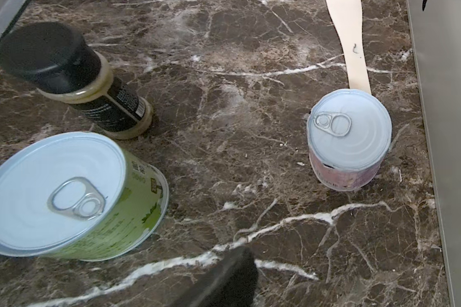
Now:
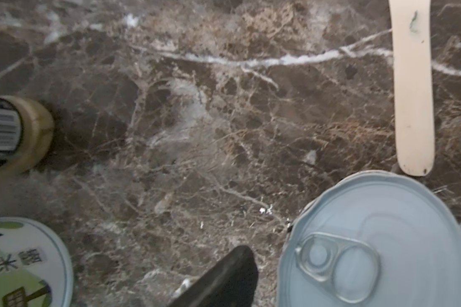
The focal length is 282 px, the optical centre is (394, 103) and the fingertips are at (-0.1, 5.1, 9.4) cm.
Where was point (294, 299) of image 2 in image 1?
[314, 138]
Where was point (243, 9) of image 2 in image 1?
[260, 49]
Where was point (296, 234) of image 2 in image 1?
[313, 113]
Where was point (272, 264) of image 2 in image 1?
[290, 170]
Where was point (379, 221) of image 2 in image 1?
[348, 107]
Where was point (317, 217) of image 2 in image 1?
[321, 106]
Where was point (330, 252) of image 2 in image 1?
[328, 118]
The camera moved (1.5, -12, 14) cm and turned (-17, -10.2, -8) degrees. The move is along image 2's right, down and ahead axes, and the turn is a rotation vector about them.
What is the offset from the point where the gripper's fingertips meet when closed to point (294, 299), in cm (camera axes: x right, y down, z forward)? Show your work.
In image 1: (314, 138)
Lens distortion: small
With the camera's turn undone = (314, 138) rotated by (17, 10.2, 8) degrees = (368, 46)
Shift in y = 46 - 299 = -253 px
Pixels from centre = 46 - 103 = -57 px
Depth = (focal length * move down - pixels from centre * move ahead) / shift = (282 * (-12) - (-57) * 14) / (-253) = (-3384 - (-798)) / (-253) = -2586 / (-253) = 10.2 cm
Right of the camera: about -3.6 cm
Down from the camera: about 6.6 cm
Offset = (right, down, depth) - fingertips = (-3.6, 6.6, 10.2) - (-0.1, 5.1, 9.4) = (-3.5, 1.5, 0.8) cm
Is that point where the fingertips would close? maybe
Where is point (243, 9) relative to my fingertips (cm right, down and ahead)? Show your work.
In image 1: (260, 49)
Lens distortion: small
With the camera's turn undone = (260, 49) rotated by (17, 10.2, 8) degrees = (321, -55)
Shift in x = 321 - 243 = 78 px
Pixels from centre = 321 - 394 = -73 px
Depth = (focal length * move right - pixels from centre * move ahead) / shift = (282 * 1.5 - (-73) * 14) / 78 = (423 - (-1022)) / 78 = 1445 / 78 = 18.5 cm
Right of the camera: about -9.9 cm
Down from the camera: about -5.8 cm
Offset = (right, down, depth) - fingertips = (-9.9, -5.8, 18.5) - (-0.1, 5.1, 9.4) = (-9.8, -10.9, 9.1) cm
Is that point where the fingertips would close? no
